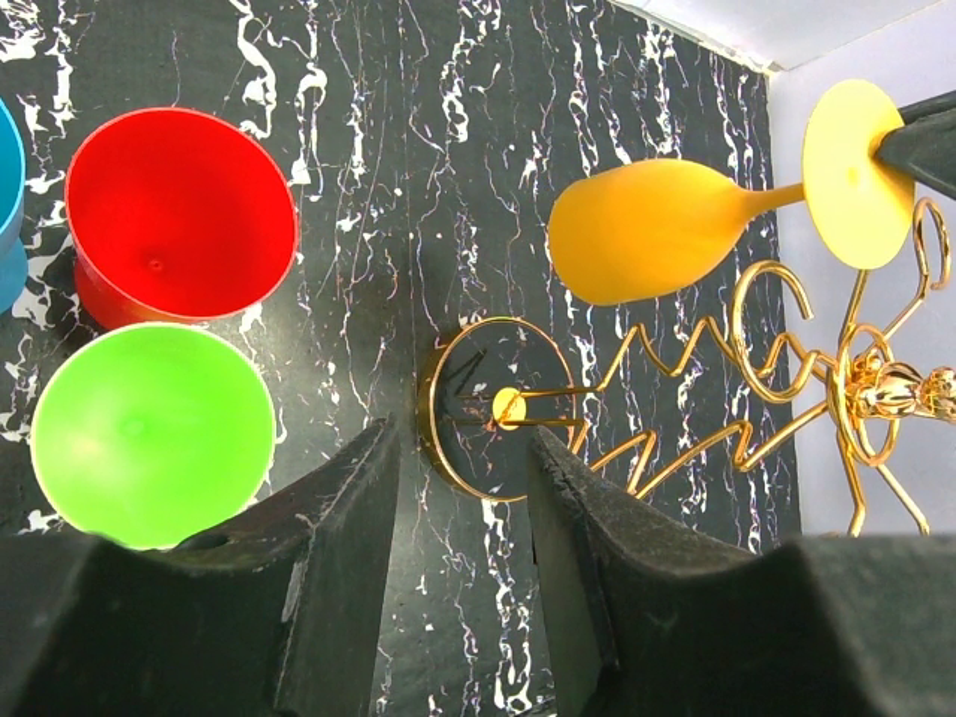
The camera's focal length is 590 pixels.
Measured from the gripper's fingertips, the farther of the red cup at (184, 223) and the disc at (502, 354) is the disc.
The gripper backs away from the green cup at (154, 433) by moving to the right.
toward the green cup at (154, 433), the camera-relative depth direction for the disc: closer
